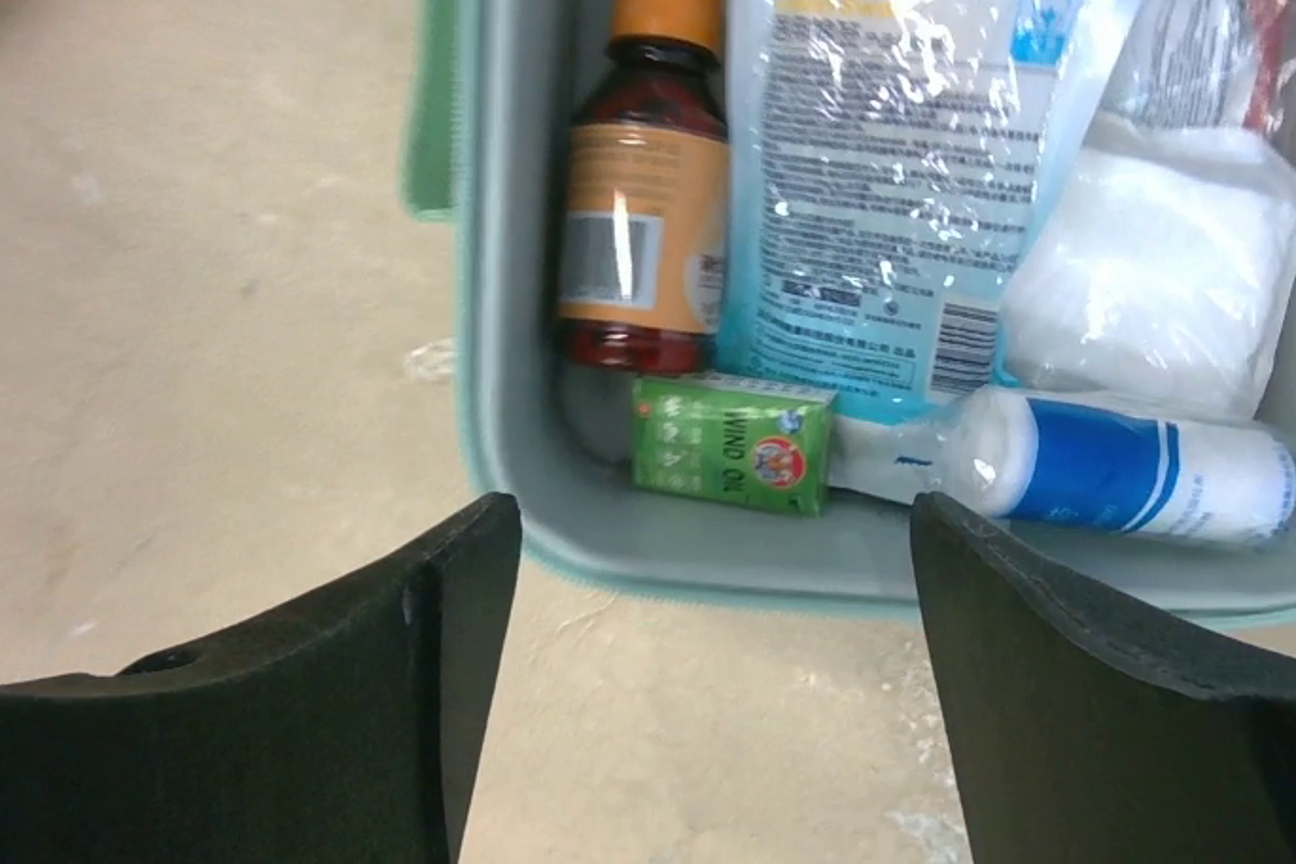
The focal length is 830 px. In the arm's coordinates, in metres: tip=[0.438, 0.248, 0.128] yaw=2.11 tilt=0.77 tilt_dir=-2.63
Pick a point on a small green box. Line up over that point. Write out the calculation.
Small green box: pixel (733, 433)
Going straight down, the gripper lands at: (709, 445)
Gap right in the picture ≈ 0.007 m
Gap up in the picture ≈ 0.003 m
Picture right, in the arm's axes = (cos(yaw), sin(yaw)) = (cos(2.11), sin(2.11)) = (-0.513, 0.858)
Picture up, in the arm's axes = (-sin(yaw), cos(yaw)) = (-0.858, -0.513)
Move = gap right * picture right + gap up * picture up = 0.007 * (-0.513, 0.858) + 0.003 * (-0.858, -0.513) = (-0.006, 0.004) m
Target = tip + move = (0.438, 0.248) + (-0.006, 0.004) = (0.432, 0.252) m
Length of the move = sqrt((-0.006)^2 + 0.004^2) = 0.007 m
Lined up before the move (within 0.02 m)? 0.007 < 0.02, so yes
